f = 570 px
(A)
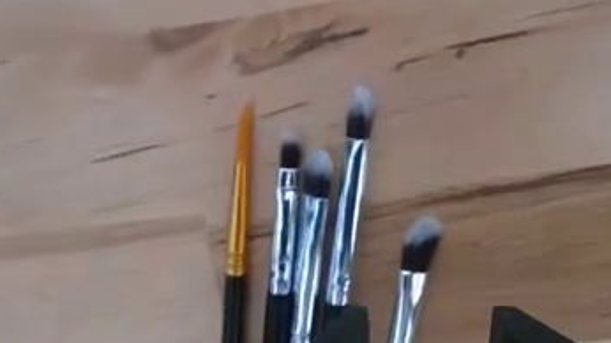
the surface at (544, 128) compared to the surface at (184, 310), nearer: The surface at (544, 128).
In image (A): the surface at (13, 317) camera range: 16.2 centimeters.
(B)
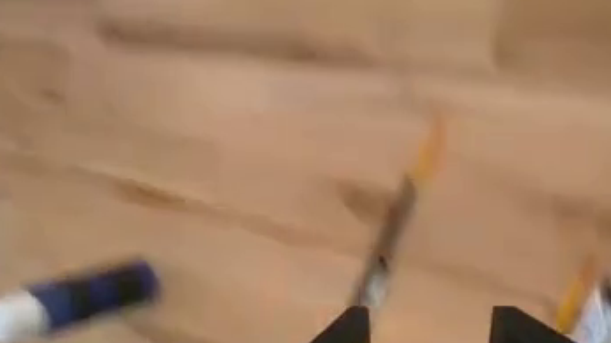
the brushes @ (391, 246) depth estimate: 29.0 centimeters.
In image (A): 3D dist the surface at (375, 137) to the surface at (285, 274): 4.0 centimeters.
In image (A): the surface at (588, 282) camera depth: 12.5 centimeters.
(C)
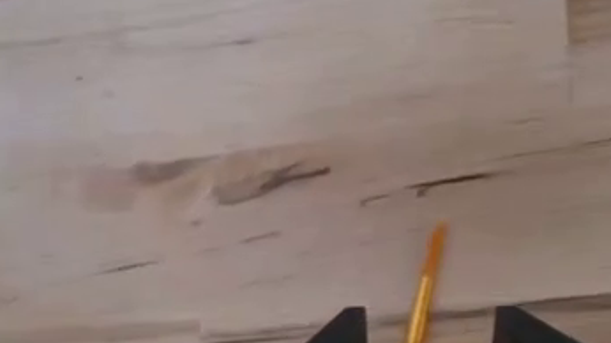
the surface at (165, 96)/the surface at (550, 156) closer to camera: The surface at (550, 156).
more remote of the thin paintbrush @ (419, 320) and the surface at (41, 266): The surface at (41, 266).
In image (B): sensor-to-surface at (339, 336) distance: 8.6 centimeters.
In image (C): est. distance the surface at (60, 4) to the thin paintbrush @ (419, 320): 11.1 centimeters.
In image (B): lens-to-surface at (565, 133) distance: 23.2 centimeters.
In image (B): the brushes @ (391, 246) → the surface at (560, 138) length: 10.0 centimeters.
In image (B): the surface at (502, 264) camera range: 25.4 centimeters.
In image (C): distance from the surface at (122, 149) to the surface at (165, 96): 1.9 centimeters.
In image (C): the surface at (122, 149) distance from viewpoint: 14.8 centimeters.
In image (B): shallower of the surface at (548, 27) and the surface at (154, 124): The surface at (548, 27).
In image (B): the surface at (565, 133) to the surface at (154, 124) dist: 26.1 centimeters.
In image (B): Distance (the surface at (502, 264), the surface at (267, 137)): 15.0 centimeters.
